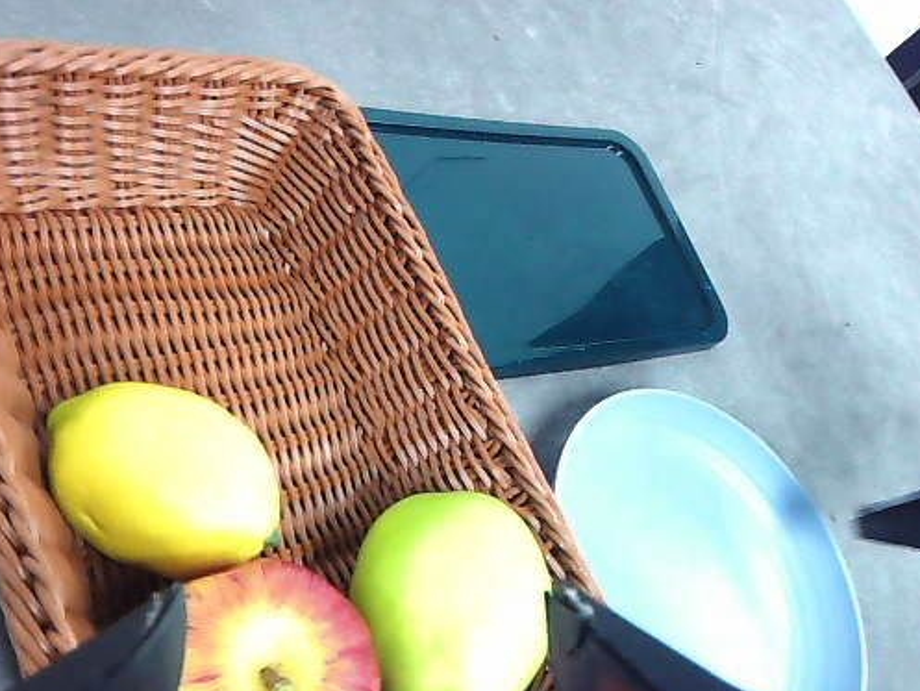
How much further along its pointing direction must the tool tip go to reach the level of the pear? Approximately 118 millimeters.
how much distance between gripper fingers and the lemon Approximately 145 millimeters.
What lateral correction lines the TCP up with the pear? Right 26 millimeters.
